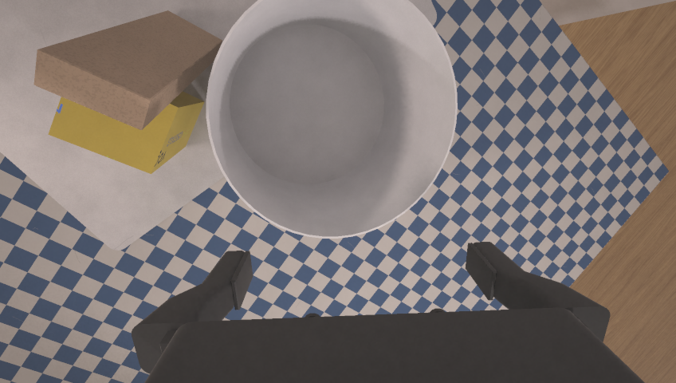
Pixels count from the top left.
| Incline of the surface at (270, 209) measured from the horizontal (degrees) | 89 |
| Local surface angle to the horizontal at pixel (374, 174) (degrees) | 89 |
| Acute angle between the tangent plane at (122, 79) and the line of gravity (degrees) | 19 |
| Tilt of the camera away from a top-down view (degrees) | 21 |
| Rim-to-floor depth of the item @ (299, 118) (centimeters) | 10.9 |
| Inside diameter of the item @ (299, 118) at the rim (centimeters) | 13.2 |
